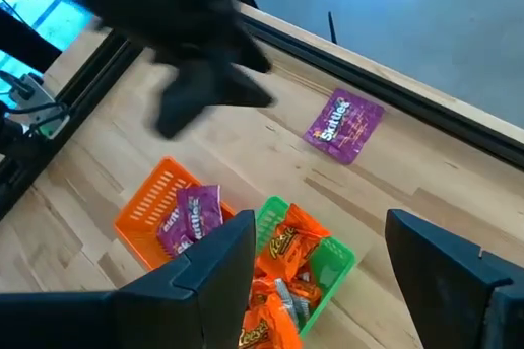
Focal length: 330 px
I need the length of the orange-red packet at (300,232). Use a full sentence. The longest measurement of the orange-red packet at (300,232) is around 7.4 centimeters.
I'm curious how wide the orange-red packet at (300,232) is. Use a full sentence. A grasp on the orange-red packet at (300,232) requires a jaw opening of about 4.4 centimeters.
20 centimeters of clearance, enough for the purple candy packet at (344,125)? yes
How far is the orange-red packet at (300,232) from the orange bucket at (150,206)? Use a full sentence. The distance separating the orange-red packet at (300,232) and the orange bucket at (150,206) is roughly 22.3 centimeters.
